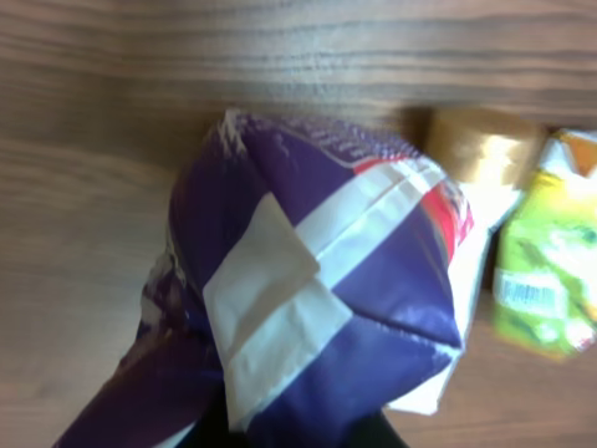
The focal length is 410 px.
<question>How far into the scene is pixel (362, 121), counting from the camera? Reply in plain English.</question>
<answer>It's about 234mm away.</answer>
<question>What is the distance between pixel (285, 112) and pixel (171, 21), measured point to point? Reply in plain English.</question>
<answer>Around 74mm, point to point.</answer>
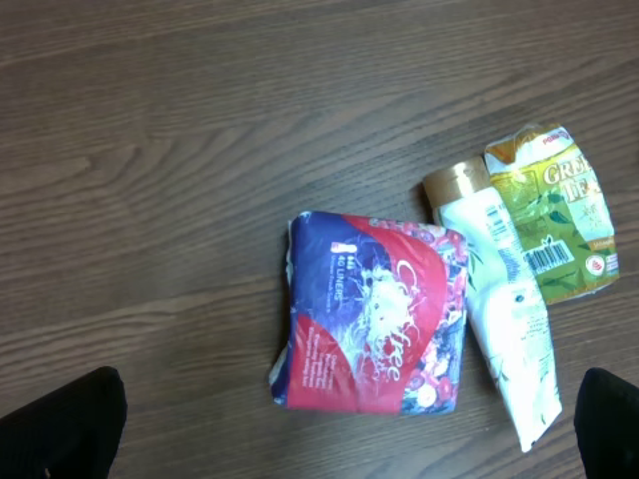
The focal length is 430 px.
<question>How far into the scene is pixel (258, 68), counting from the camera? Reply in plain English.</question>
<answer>It's about 362mm away.</answer>
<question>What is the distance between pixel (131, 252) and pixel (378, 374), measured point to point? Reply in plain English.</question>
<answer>Around 210mm, point to point.</answer>
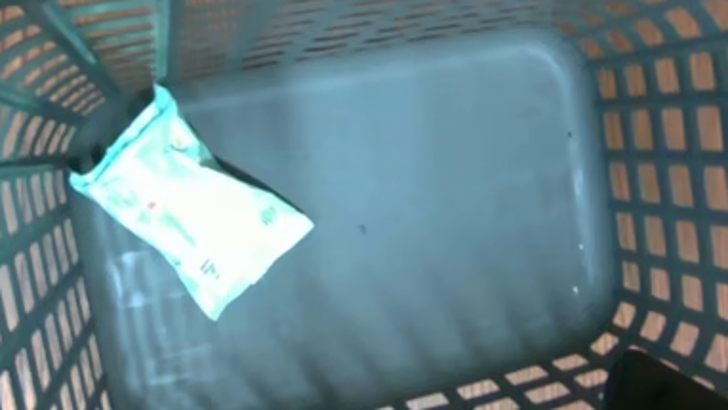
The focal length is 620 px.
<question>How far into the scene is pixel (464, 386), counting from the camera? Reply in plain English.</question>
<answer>It's about 436mm away.</answer>
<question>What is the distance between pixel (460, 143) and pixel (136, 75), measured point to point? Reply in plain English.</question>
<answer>Around 225mm, point to point.</answer>
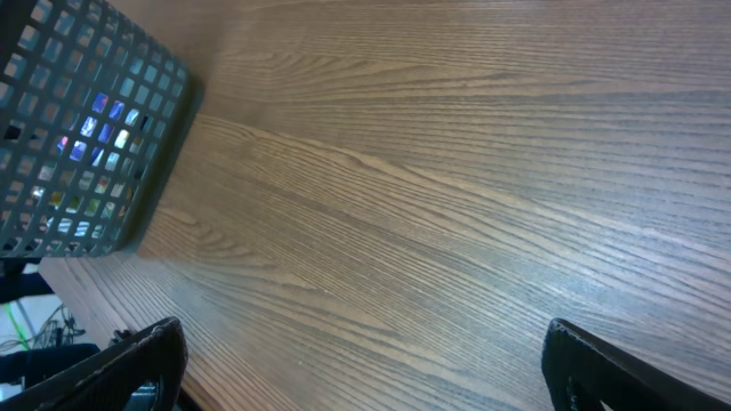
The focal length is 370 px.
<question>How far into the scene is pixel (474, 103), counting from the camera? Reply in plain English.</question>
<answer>It's about 385mm away.</answer>
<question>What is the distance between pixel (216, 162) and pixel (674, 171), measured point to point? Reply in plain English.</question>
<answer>Around 557mm, point to point.</answer>
